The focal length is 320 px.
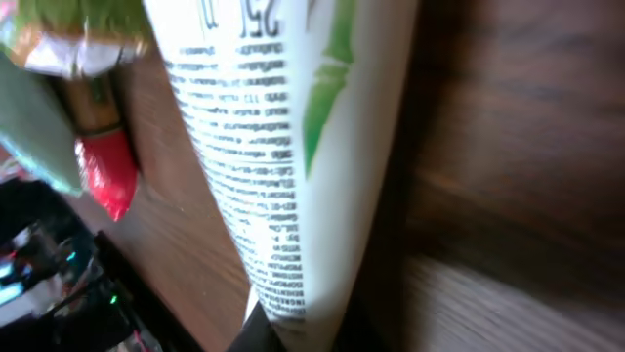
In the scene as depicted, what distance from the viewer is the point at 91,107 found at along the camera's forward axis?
0.199 metres

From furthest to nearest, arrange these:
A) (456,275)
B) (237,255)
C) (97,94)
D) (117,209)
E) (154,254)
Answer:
(154,254) > (117,209) > (97,94) > (237,255) > (456,275)

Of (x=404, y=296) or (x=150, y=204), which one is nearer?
(x=404, y=296)

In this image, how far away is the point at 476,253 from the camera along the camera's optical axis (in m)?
0.081

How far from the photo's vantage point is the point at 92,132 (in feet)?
0.671

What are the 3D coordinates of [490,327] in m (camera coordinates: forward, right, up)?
(0.085, 0.049, -0.041)

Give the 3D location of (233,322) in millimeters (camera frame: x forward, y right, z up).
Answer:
(228, -55, -107)

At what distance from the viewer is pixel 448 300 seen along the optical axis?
92 mm

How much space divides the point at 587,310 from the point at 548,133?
4.1cm

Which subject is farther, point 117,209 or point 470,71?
point 117,209

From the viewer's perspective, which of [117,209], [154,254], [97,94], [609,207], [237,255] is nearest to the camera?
[609,207]

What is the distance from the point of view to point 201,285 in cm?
24.4

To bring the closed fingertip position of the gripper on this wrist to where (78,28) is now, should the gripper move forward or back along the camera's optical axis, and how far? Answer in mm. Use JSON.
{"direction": "forward", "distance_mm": 18}

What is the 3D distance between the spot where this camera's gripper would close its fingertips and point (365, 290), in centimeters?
3.1

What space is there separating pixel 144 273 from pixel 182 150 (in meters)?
0.279

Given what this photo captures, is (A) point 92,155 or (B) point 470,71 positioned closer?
(B) point 470,71

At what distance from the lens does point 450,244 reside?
3.34 inches

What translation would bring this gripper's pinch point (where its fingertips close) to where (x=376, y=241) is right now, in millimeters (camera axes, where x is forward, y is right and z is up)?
(8, 22, 13)

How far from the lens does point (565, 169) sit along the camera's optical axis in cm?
6.1

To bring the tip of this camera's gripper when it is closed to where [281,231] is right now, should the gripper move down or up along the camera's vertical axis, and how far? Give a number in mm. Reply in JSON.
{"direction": "up", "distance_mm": 24}

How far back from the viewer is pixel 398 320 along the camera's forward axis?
11.0 cm

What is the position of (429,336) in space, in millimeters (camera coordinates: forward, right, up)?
(103, 39, -53)

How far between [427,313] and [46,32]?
0.158m

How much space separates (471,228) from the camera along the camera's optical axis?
79 mm

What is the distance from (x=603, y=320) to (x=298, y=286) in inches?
2.58

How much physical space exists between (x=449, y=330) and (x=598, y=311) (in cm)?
4.0

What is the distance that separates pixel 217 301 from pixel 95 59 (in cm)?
17.9
